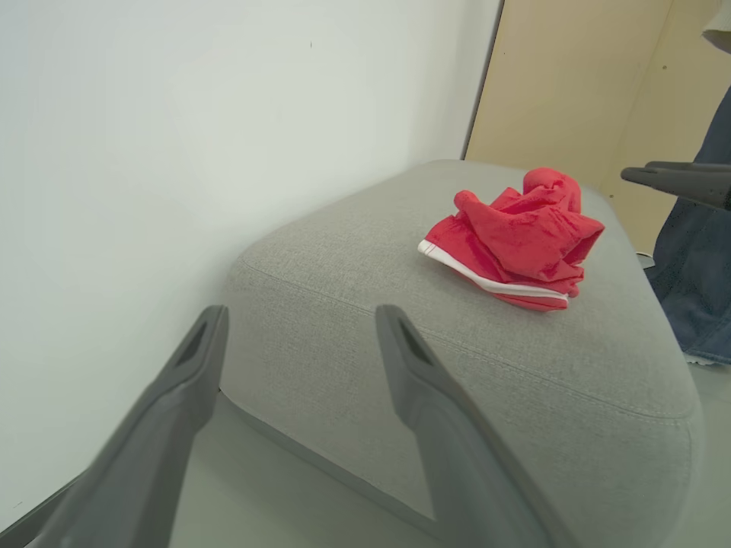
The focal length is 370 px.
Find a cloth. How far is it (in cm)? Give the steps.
Position in the image: (521, 238)
Edges: (459, 192), (579, 265)
Size in pixels = sqrt((579 - 459)^2 + (265 - 192)^2) = 140 px
True size: about 13.0 cm
Distance = focal length * true size / size in pixels = 370 * 13.0 / 140 = 34.4 cm
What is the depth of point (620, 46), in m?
1.239
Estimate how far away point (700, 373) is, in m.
0.817
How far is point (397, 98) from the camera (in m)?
0.925
